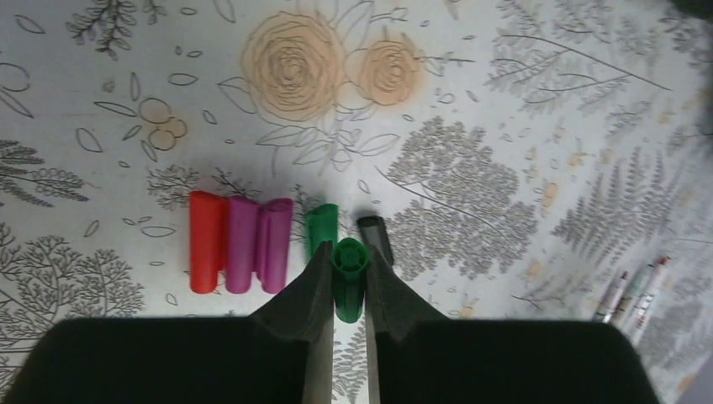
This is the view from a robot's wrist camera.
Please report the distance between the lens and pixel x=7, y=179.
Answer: ~0.112 m.
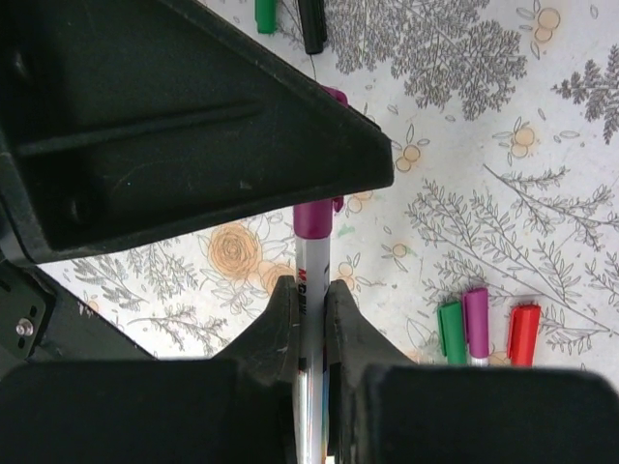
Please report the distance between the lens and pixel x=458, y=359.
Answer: ~0.246 m.
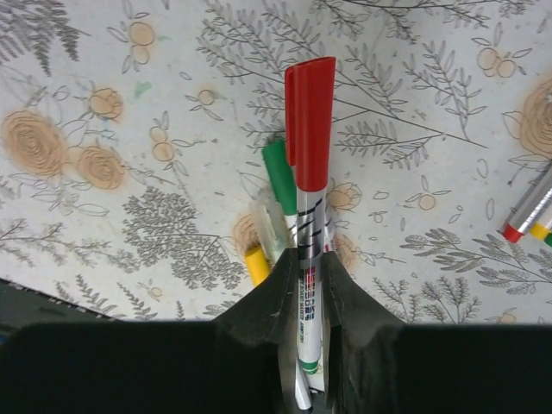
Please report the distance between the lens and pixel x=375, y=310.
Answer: ~0.083 m.
